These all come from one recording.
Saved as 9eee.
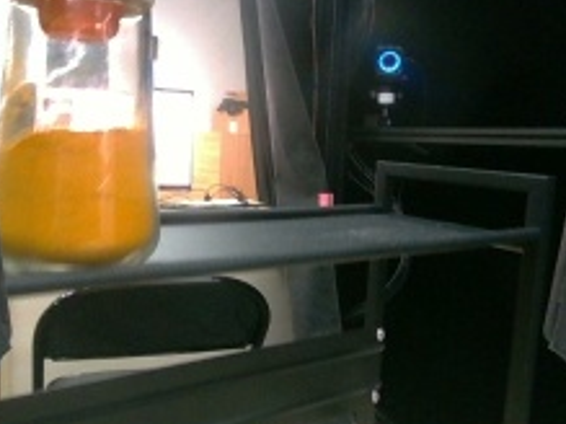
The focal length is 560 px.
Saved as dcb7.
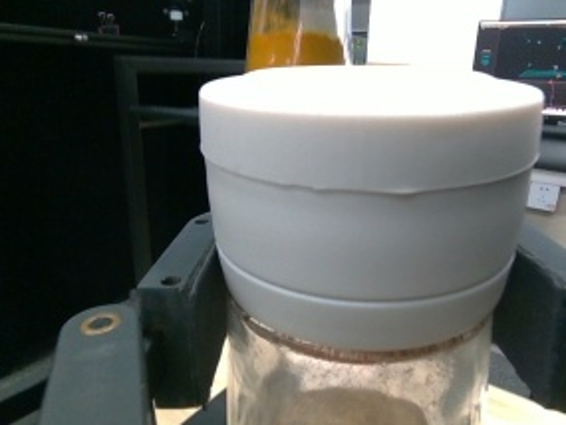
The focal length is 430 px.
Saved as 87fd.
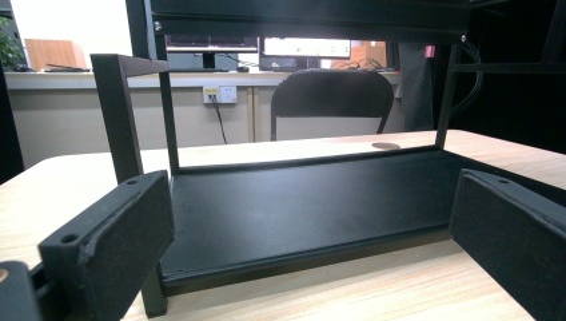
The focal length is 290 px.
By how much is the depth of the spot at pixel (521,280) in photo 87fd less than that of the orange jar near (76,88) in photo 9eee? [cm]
13.0
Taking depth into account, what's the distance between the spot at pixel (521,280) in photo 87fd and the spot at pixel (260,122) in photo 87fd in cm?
160.2
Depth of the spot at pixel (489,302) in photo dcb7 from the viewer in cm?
7.3
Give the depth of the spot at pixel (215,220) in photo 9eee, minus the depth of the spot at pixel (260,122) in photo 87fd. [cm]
-127.8
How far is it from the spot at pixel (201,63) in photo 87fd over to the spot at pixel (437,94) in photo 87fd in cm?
139.8
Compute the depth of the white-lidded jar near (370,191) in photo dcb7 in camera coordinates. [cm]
5.7
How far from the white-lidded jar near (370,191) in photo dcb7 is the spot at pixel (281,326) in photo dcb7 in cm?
2.9
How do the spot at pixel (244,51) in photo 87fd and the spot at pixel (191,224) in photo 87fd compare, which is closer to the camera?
spot at pixel (191,224) in photo 87fd
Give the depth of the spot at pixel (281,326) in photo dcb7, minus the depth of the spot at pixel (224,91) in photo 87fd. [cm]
-144.2
